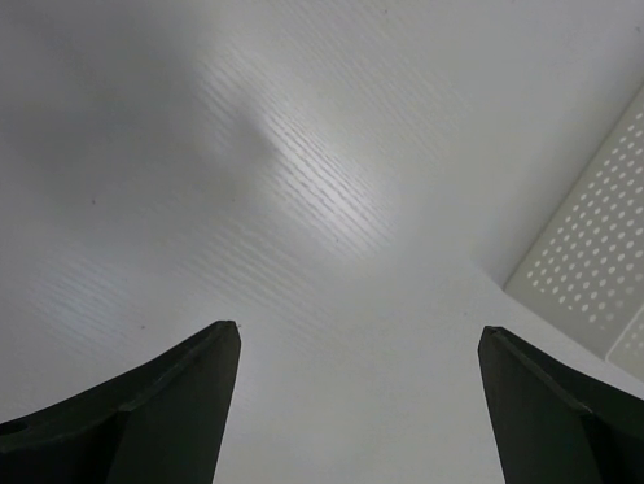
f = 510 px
Q1. Estimate depth: the spot at x=191, y=373. Measure in millimeters.
A1. 110

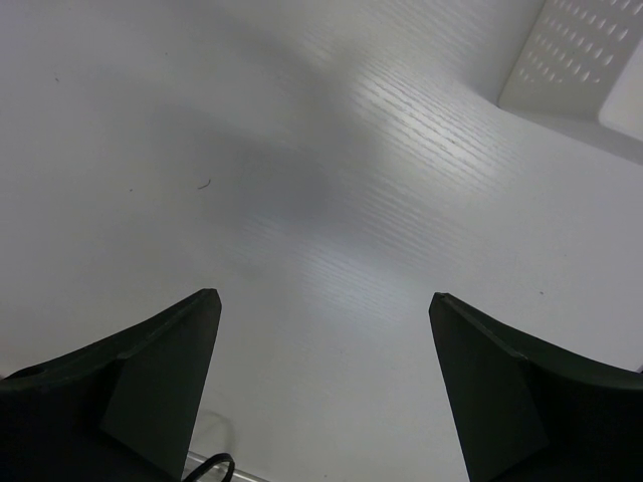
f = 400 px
Q2. Estimate depth: the spot at x=368, y=441. Measure in millimeters.
A2. 345

